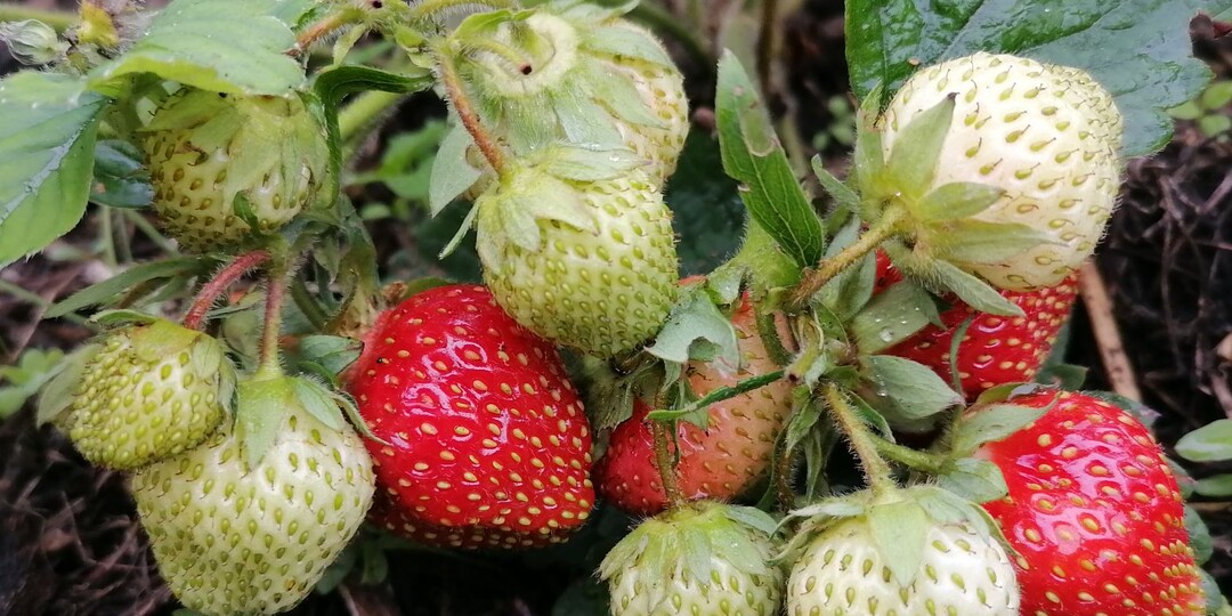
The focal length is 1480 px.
**Determine whether the red ripe strawberry seen at (471,426) is narrower than 2.8 inches.**
Yes.

**What's the actual width across the green unripe strawberry seen at (1007,160) (inches)? Roughly is fine. Use a full sentence.**
The real width of the green unripe strawberry seen at (1007,160) is roughly 1 inch.

**Measure the small green leaflet seen at (764,165) to the reddish stem seen at (220,286), straight line. Report lengths in inches. Roughly is fine. Use a full sentence.**
The estimated distance from the reddish stem seen at (220,286) to the small green leaflet seen at (764,165) is 3 inches.

